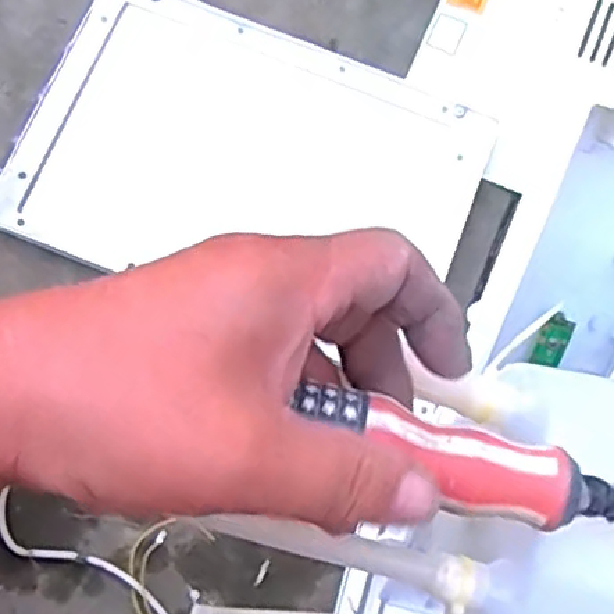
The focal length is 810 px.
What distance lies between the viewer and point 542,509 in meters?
0.24

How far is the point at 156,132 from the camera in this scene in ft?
2.60

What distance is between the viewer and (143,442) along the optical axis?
0.620 ft

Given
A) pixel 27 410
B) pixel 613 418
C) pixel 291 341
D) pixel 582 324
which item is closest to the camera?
pixel 27 410

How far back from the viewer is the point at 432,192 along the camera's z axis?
0.80 m

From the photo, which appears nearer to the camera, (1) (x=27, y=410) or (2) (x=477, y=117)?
(1) (x=27, y=410)

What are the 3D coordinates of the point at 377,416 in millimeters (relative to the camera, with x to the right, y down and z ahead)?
(20, 32, 236)

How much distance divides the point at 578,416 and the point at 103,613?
552mm

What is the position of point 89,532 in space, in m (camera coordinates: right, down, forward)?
(-0.194, 0.201, 0.717)

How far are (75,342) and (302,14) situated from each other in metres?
0.73

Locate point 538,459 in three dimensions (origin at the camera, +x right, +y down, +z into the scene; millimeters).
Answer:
(67, 44, 239)

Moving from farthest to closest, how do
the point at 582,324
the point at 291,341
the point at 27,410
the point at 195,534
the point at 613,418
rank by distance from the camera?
the point at 195,534 → the point at 582,324 → the point at 613,418 → the point at 291,341 → the point at 27,410

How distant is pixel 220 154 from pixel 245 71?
0.289 ft

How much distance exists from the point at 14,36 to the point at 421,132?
43.6cm

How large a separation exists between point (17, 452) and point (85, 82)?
0.67 meters

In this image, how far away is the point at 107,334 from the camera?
0.20 meters

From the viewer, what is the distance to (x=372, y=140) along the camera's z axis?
2.626 feet

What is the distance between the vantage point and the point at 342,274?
22.2 cm

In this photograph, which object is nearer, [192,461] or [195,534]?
[192,461]

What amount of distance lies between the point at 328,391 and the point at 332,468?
3.9 cm

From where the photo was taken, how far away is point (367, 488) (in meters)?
0.21

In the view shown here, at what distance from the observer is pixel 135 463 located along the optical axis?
18.8 cm

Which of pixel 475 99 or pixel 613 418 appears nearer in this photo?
pixel 613 418
